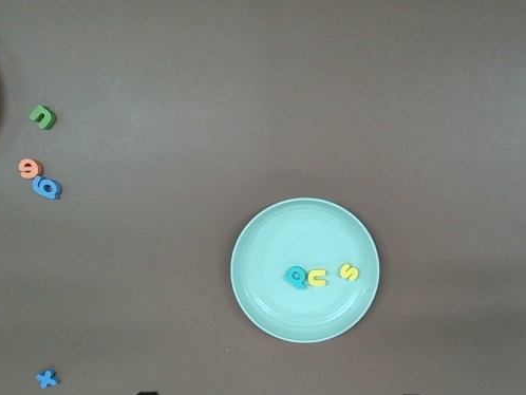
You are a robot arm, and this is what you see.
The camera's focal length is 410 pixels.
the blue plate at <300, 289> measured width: 198 millimetres
